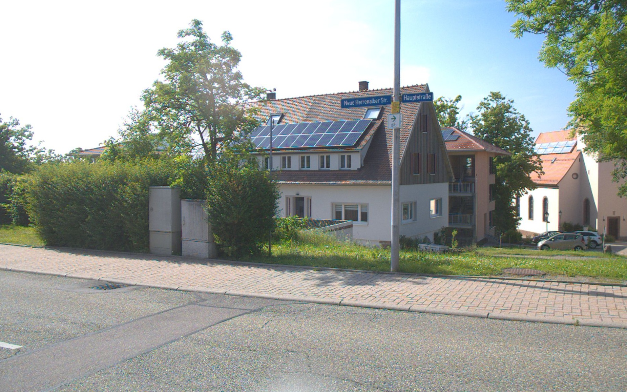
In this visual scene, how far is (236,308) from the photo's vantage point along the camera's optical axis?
7.53 meters

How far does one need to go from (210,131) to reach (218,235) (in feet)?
8.01

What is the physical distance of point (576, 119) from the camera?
12096 millimetres

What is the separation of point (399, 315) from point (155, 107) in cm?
946

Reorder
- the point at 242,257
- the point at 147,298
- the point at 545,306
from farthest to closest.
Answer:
the point at 242,257
the point at 147,298
the point at 545,306

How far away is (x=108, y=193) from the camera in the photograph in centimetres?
1325

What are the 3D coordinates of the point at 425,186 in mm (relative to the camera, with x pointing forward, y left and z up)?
(38445, -7870, 613)

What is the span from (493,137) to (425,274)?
74753mm

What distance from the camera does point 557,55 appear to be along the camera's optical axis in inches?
502

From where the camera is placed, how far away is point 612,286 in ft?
26.0

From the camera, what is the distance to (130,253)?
12.9 meters

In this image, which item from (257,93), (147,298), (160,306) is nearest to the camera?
(160,306)

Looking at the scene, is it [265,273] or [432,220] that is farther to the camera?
[432,220]

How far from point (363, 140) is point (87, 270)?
26559 mm

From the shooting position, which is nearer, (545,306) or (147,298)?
(545,306)

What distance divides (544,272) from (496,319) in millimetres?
3491

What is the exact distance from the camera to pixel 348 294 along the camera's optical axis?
7998 mm

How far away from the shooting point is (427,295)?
777 cm

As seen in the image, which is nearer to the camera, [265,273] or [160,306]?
[160,306]

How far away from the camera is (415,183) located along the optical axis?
36.8 m

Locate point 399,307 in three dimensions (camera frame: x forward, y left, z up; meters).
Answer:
(7.25, -1.14, -1.41)

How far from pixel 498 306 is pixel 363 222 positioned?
28.2m

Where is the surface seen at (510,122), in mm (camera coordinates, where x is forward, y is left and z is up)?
(79413, -28670, 10262)
